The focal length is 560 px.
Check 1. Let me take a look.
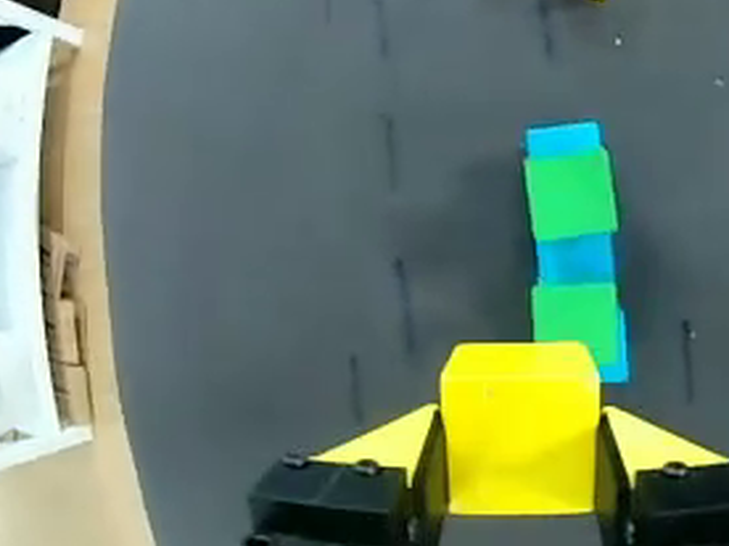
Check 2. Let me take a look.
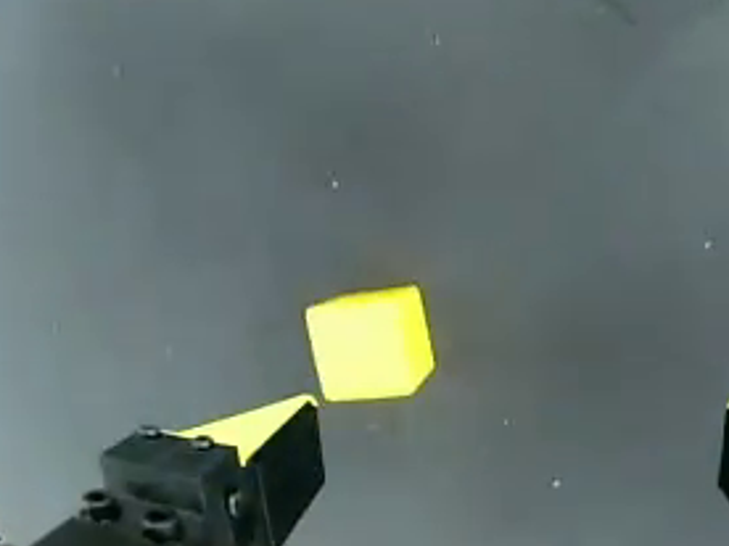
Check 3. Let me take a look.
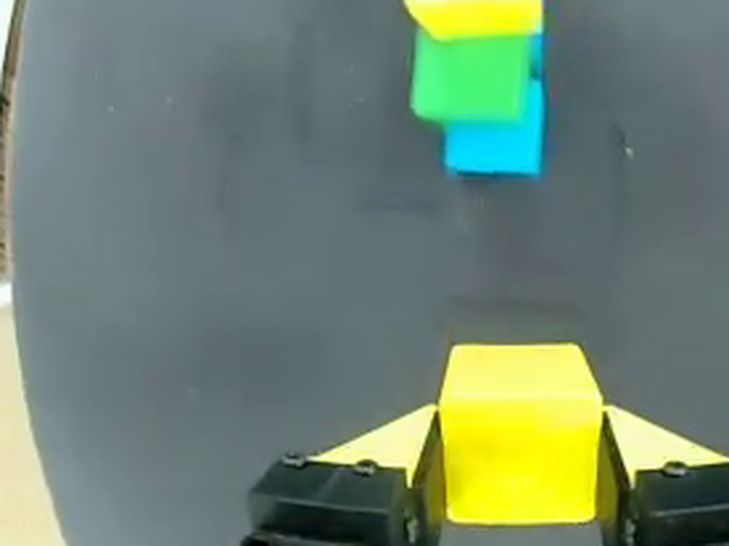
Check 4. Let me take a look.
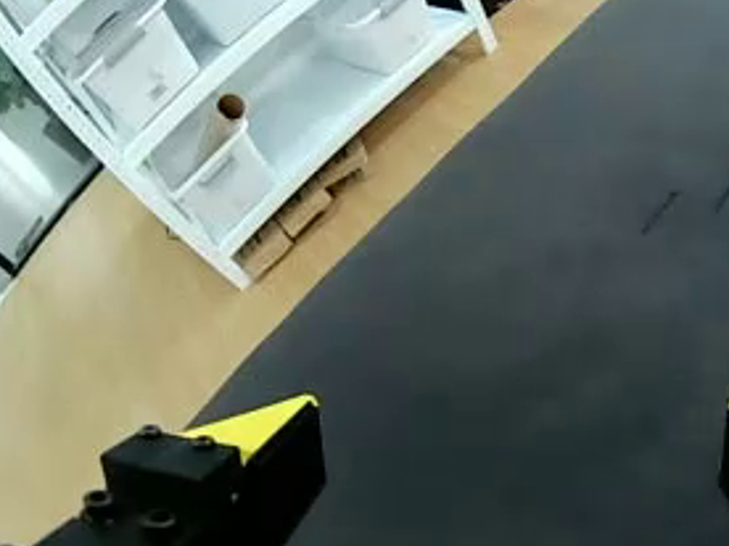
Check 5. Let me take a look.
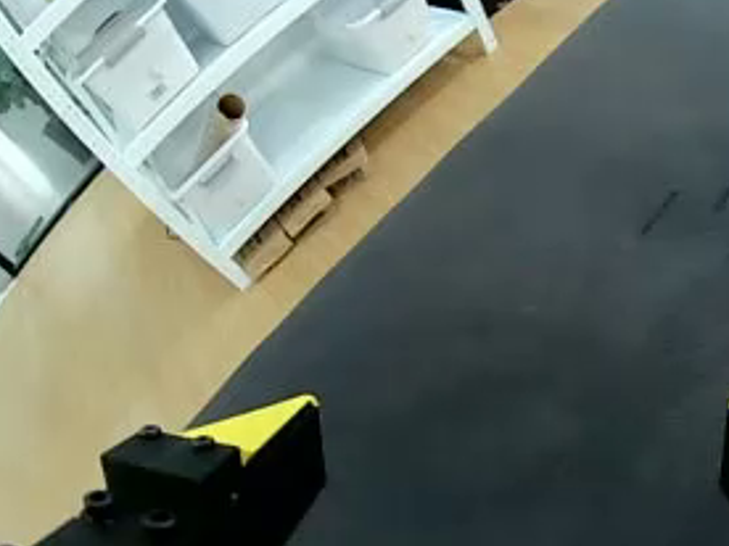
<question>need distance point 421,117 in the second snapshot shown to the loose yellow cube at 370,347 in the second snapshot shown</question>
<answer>~0.079m</answer>
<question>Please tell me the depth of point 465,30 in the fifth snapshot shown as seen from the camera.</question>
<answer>Estimated at 1.602m.</answer>
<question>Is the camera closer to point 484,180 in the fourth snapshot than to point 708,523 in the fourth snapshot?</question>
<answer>No</answer>
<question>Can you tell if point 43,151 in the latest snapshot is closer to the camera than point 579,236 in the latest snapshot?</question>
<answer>No</answer>
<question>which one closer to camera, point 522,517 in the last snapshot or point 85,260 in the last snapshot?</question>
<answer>That's point 522,517 in the last snapshot.</answer>
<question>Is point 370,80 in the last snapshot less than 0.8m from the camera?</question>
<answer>No</answer>
